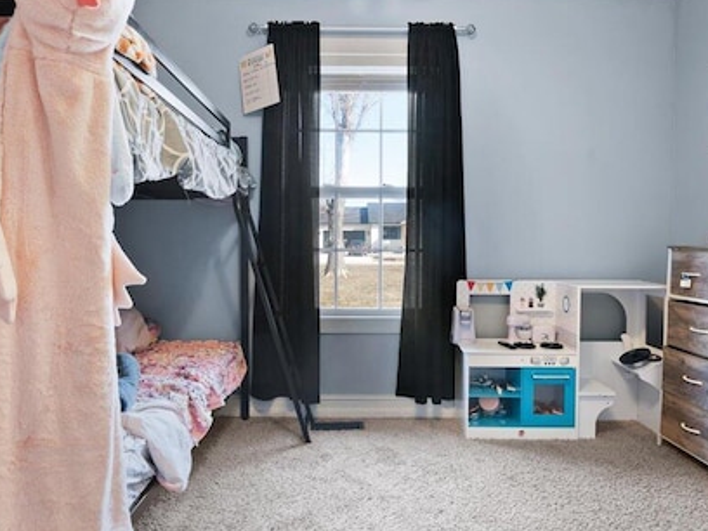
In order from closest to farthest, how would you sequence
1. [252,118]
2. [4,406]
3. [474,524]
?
[4,406]
[474,524]
[252,118]

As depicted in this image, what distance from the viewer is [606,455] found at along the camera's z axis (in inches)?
92.6

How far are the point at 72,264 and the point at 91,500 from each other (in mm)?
415

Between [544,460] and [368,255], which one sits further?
[368,255]

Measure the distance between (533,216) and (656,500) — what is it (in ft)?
5.11

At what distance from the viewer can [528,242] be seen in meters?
2.83

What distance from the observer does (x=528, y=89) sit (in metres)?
2.77

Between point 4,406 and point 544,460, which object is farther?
point 544,460

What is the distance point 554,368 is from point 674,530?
87 cm

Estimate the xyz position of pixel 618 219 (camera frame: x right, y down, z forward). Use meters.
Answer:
(1.63, -0.29, 2.84)

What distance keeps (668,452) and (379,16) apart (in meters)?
2.87

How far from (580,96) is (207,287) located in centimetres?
257

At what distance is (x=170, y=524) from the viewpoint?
173 centimetres

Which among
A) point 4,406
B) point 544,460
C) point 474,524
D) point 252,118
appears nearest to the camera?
point 4,406

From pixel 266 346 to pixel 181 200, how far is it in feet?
3.29

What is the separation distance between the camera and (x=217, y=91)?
8.82 feet

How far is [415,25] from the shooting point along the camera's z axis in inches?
104

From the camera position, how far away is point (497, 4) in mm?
2730

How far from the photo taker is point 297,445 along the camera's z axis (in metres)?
2.42

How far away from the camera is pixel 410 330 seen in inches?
107

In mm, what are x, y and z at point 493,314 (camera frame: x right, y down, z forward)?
(850, 297, 2812)

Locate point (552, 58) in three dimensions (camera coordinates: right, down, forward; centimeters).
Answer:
(121, -128, 277)

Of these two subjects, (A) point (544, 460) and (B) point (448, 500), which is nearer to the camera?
(B) point (448, 500)
